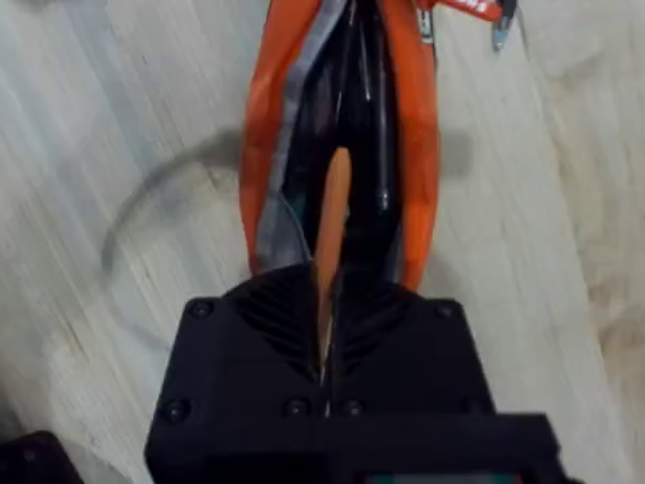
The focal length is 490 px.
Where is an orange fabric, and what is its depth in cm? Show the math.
Pixel: (411, 53)
Opposite edges: (401, 144), (438, 142)
Span in the image = √((438 − 401)² + (144 − 142)²) = 37 px
Real span ≈ 1.7 cm
Distance = focal length × real span ÷ span in the image = 490 × 1.7 ÷ 37 = 22.5 cm
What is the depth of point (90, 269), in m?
0.315
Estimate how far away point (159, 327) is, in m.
0.327
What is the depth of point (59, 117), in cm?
29.2
